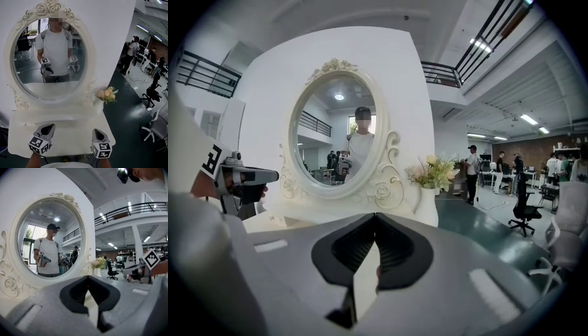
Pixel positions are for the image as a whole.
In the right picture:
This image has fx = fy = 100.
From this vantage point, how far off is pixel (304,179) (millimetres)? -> Estimated at 424 millimetres.
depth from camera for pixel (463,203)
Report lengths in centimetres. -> That's 204.9 centimetres.
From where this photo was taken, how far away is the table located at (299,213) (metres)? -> I'd say 0.333 metres.
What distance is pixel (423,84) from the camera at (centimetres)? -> The depth is 38.4 centimetres.
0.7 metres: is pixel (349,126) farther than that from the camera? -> No.
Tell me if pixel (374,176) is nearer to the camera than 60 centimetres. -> Yes.
